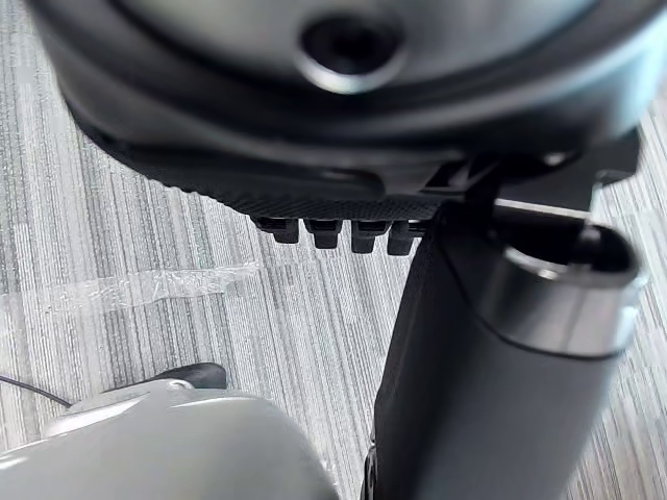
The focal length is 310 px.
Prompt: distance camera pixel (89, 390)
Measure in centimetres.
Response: 51.4 cm

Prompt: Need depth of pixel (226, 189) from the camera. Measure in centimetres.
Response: 6.3 cm

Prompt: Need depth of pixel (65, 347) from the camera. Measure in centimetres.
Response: 52.1 cm

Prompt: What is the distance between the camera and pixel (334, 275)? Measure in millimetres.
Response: 639 mm

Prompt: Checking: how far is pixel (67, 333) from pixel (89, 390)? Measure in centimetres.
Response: 10.2 cm

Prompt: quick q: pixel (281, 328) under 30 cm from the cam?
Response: No

